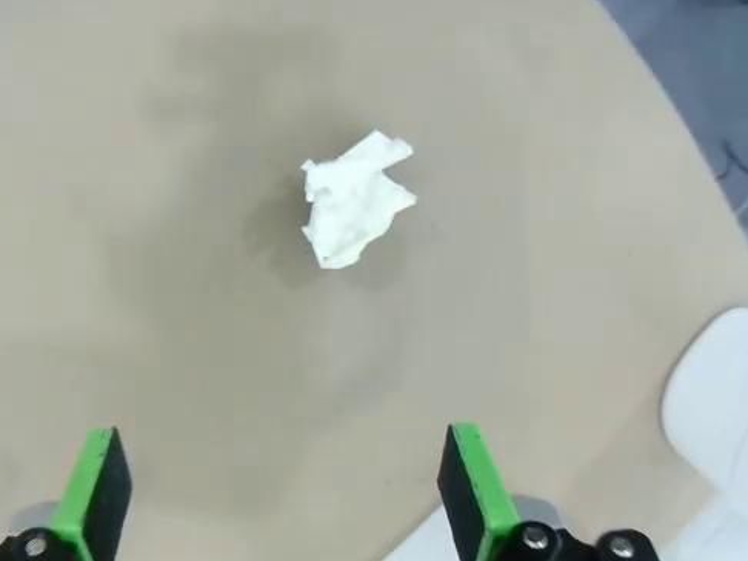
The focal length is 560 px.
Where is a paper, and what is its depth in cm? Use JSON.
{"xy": [354, 200], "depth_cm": 28.0}
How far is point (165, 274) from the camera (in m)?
0.297
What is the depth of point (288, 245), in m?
0.303
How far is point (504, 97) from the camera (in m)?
0.294
